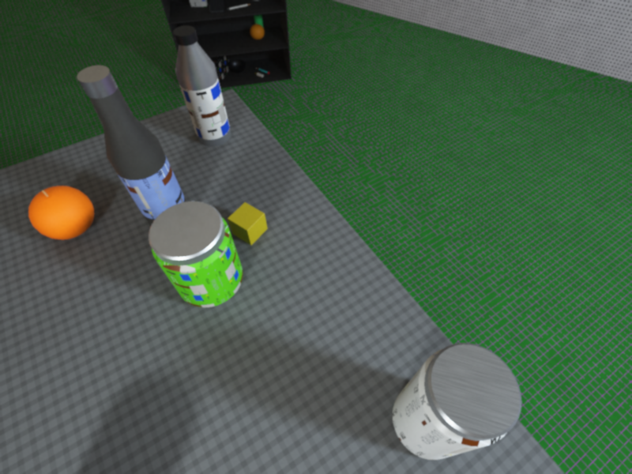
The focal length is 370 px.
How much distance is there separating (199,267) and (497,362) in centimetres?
28.8

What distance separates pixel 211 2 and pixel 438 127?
1281mm

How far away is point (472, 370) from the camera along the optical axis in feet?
0.893

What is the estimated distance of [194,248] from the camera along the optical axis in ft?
1.234

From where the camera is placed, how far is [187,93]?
556 millimetres

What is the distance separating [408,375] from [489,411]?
162 mm

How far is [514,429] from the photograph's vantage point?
1.253ft

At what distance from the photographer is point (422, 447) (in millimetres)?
328

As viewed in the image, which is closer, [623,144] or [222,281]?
[222,281]

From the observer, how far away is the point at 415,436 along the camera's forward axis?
1.053 ft

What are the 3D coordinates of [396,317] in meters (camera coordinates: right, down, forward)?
(0.100, 0.099, 0.454)

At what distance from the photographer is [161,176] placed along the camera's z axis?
44.8 centimetres

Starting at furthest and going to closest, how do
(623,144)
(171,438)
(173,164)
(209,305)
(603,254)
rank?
(623,144) → (603,254) → (173,164) → (209,305) → (171,438)

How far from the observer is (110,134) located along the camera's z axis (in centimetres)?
39.4

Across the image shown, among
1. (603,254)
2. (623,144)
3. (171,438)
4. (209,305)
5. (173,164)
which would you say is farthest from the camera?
(623,144)

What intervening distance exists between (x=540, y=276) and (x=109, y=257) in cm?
138.3

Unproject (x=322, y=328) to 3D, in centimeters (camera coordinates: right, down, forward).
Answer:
(0.8, 11.1, 44.6)

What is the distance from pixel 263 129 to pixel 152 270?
31.7 centimetres

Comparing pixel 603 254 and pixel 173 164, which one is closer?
pixel 173 164

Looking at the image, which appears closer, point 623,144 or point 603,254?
point 603,254

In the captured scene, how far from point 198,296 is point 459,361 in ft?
0.958

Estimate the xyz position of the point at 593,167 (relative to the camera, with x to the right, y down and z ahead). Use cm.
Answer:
(125.2, -31.5, 165.1)

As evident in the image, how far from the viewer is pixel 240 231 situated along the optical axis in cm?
50.4
